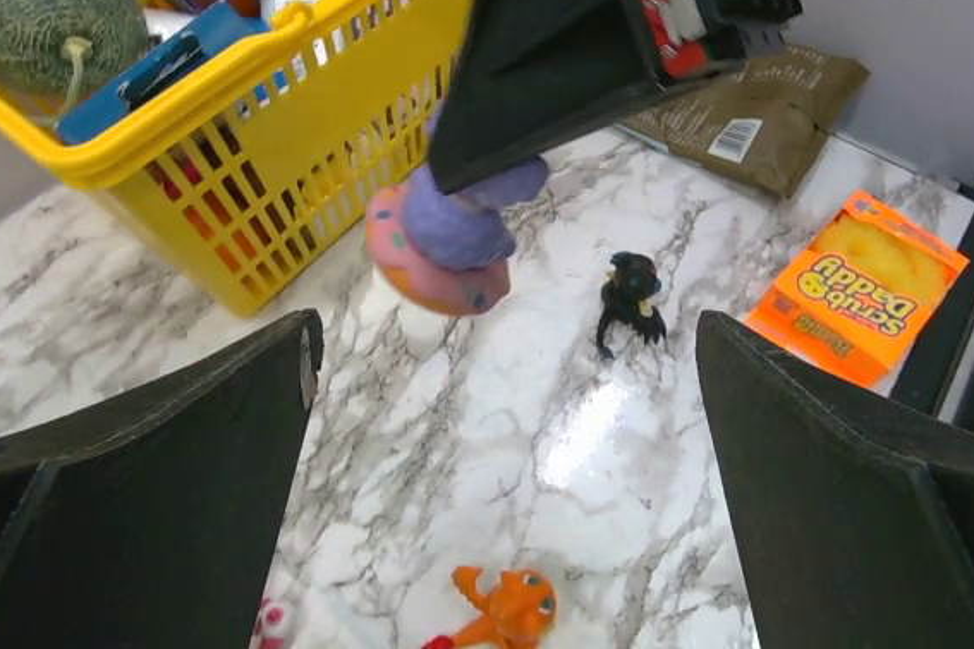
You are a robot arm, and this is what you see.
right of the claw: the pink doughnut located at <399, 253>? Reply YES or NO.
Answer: NO.
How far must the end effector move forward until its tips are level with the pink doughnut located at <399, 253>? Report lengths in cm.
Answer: The approach-axis offset between the TCP and the pink doughnut located at <399, 253> is 6.3 cm.
